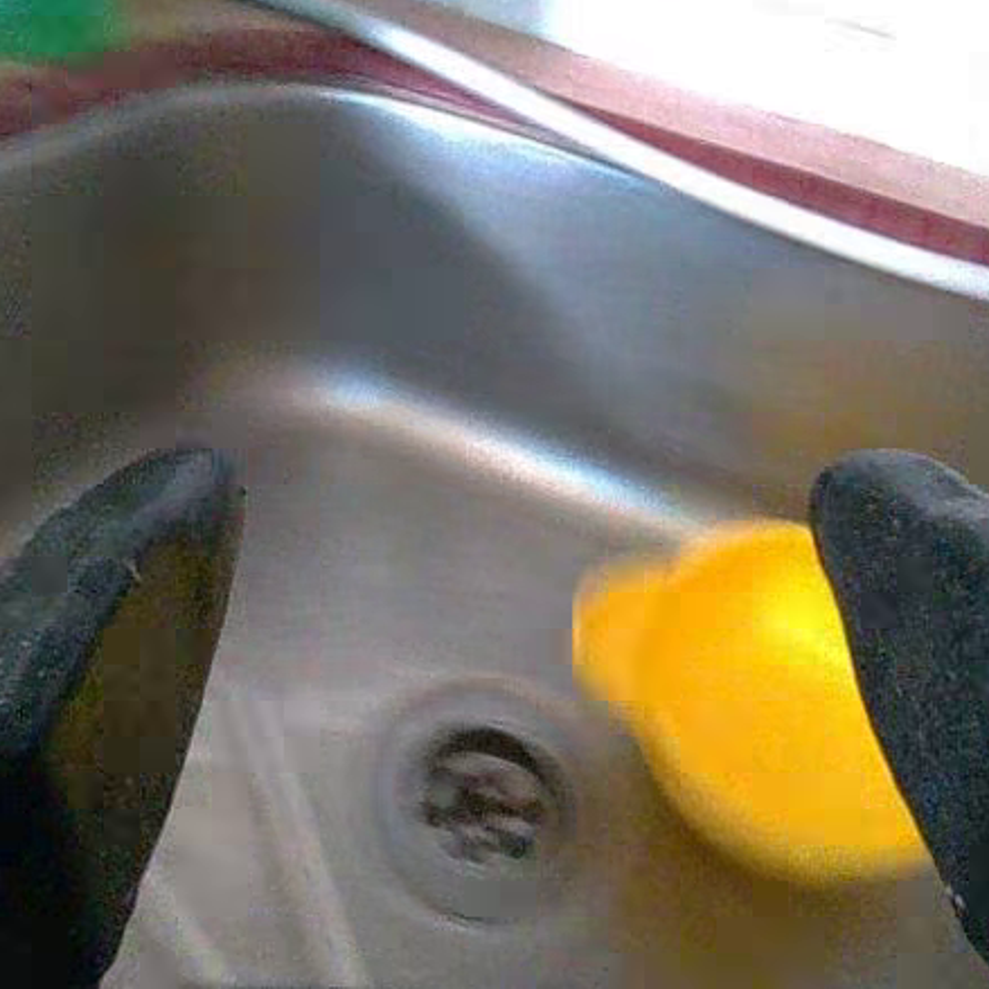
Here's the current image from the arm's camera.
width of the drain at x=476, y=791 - 6.4 cm
